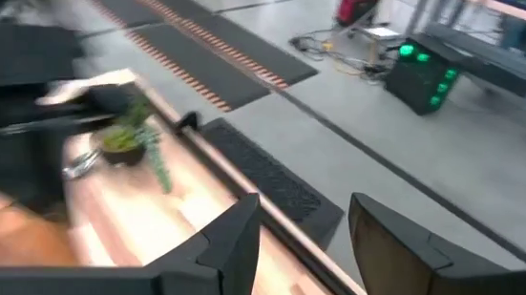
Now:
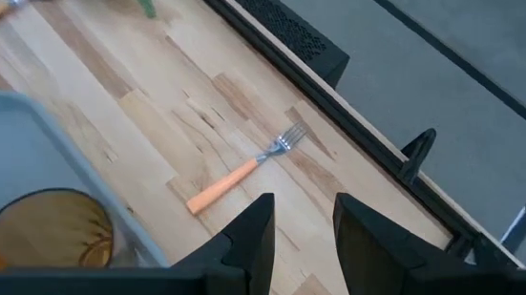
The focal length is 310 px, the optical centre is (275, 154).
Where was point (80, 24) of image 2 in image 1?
[103, 200]
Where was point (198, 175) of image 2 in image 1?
out of view
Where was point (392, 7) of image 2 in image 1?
[378, 155]
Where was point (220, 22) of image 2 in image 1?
[228, 197]
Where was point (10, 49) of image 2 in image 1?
[35, 225]
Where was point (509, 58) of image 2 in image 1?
[493, 200]
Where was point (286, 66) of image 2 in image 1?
[289, 240]
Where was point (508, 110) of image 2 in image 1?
[507, 252]
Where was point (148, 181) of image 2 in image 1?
out of view
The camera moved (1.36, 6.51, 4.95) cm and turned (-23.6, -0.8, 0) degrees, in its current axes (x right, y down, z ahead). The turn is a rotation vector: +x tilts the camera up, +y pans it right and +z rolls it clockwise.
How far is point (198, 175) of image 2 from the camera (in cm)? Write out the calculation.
In image 1: out of view, so can't triangulate
Depth by eye ≈ 42.4 cm
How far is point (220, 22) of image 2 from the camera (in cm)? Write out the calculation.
In image 1: (228, 197)
Lens distortion: small
Corrected for the turn = (228, 197) rotated by (23.6, 0.8, 0) degrees = (231, 67)
Disparity in y = 67 − 22 = 45 px
Pixels from centre = 67 − 154 = -87 px
Depth = (focal length × move down − pixels from centre × move ahead) / disparity = (310 × 6.51 − (-87) × 4.95) / 45 = (2018.1 − (-430.65)) / 45 = 2448.75 / 45 = 54.4 cm
